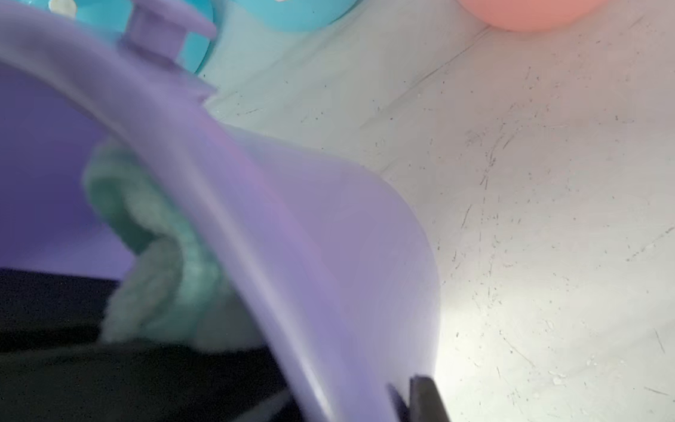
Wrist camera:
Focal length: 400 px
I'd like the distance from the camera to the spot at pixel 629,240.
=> 27.2cm
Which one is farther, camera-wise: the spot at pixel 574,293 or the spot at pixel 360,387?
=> The spot at pixel 574,293
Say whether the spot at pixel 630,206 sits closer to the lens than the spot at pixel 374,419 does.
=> Nope
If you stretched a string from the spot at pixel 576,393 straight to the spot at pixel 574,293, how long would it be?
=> 6.4cm
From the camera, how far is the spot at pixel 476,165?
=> 33.2cm
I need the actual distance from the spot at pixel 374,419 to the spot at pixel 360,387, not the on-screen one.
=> 0.5cm
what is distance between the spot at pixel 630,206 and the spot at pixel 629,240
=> 2.4cm
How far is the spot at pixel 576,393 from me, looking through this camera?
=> 27.9cm
